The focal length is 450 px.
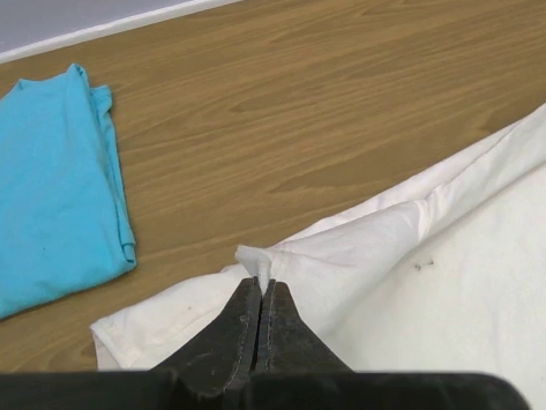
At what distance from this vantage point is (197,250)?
0.34 meters

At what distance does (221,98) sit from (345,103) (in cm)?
11.3

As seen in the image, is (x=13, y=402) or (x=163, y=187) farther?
(x=163, y=187)

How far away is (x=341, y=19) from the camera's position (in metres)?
0.47

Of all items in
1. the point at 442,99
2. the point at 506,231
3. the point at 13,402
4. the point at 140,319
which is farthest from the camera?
the point at 442,99

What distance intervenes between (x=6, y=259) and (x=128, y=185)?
0.10 metres

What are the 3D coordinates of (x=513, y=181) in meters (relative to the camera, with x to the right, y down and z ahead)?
(0.190, -0.018, 0.353)

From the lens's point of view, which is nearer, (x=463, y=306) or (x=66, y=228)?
(x=463, y=306)

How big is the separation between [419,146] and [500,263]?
0.12m

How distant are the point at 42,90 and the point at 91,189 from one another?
12.5 centimetres

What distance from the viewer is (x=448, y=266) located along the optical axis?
32.3 centimetres

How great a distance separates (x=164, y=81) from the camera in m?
0.43

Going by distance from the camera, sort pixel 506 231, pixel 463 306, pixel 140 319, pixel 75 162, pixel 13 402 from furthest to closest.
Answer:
pixel 75 162, pixel 506 231, pixel 463 306, pixel 140 319, pixel 13 402

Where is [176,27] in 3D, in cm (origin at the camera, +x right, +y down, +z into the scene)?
(-9.8, -17.9, 47.1)

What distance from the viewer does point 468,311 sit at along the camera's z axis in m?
0.30

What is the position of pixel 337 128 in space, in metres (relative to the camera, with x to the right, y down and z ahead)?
(0.056, -0.065, 0.394)

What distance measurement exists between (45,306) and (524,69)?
0.45 m

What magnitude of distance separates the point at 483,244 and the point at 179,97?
0.945ft

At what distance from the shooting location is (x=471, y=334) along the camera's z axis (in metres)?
0.30

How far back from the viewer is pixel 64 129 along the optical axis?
38.4 centimetres

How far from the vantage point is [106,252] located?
327 mm

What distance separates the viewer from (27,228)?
13.38 inches

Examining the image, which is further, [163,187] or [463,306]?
[163,187]
